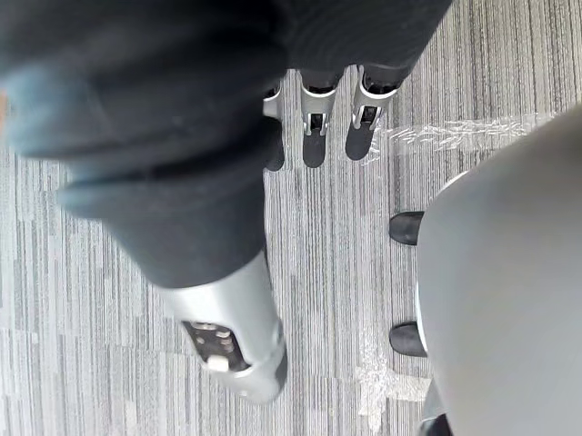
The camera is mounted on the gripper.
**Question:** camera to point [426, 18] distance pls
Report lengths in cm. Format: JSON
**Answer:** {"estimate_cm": 6}

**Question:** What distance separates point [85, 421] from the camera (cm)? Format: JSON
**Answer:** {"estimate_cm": 86}

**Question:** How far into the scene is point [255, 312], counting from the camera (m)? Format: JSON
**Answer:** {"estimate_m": 0.06}

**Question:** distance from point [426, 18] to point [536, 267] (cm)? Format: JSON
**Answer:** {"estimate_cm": 7}

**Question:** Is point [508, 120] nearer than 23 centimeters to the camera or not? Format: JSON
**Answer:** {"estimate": false}

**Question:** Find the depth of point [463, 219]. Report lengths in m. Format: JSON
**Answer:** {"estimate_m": 0.11}

